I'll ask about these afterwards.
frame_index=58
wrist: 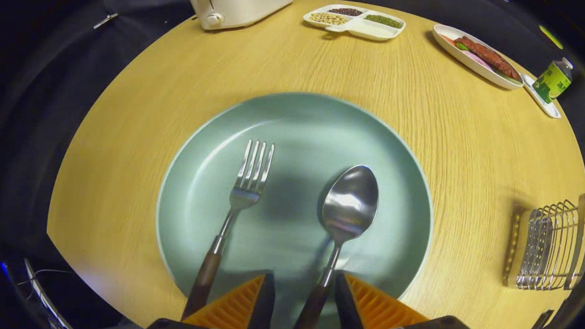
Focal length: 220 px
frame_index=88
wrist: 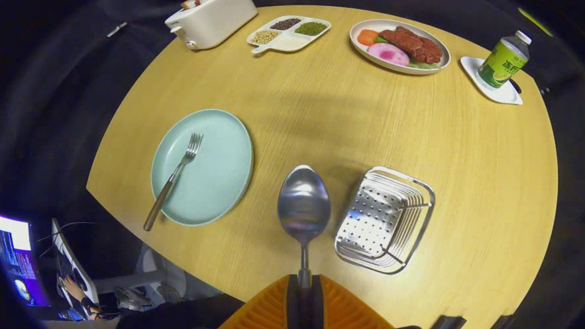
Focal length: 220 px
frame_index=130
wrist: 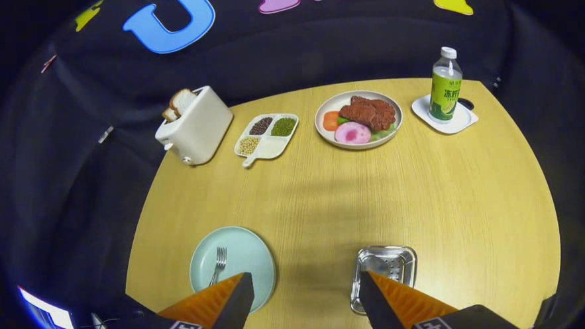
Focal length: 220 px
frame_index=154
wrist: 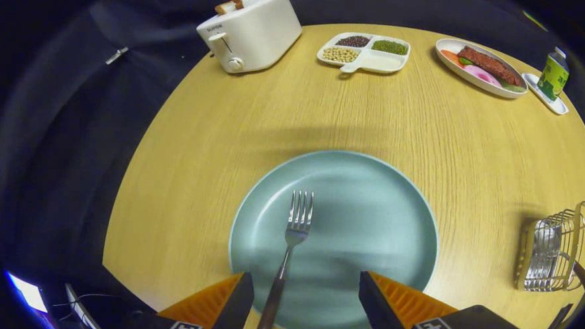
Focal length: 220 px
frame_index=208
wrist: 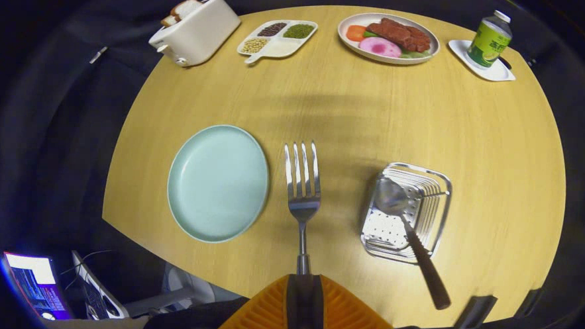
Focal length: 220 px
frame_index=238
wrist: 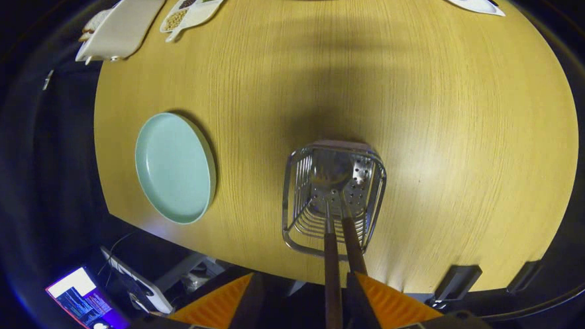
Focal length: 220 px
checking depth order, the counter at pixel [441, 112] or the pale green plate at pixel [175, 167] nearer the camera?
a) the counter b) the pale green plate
a
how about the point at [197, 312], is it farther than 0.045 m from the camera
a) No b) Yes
b
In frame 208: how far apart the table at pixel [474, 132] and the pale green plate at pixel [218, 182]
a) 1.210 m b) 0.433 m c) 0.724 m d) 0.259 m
b
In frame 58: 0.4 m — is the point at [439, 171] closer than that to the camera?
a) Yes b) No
a
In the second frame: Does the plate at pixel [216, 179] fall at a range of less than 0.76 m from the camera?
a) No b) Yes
b
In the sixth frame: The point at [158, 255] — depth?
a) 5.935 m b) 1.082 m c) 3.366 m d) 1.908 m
b
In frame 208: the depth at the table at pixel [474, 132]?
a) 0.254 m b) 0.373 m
a
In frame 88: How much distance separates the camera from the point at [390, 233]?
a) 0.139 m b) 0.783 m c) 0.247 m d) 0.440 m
c
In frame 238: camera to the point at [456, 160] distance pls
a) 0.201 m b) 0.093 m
a
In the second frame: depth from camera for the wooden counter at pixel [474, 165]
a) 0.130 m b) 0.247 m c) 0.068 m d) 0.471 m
b
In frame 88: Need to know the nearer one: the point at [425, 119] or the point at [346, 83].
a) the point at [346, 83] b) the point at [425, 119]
b
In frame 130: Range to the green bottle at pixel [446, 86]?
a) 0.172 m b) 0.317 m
b
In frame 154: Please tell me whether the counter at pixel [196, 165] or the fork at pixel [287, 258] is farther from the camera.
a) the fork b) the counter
b
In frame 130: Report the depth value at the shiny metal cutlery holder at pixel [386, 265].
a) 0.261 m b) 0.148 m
a
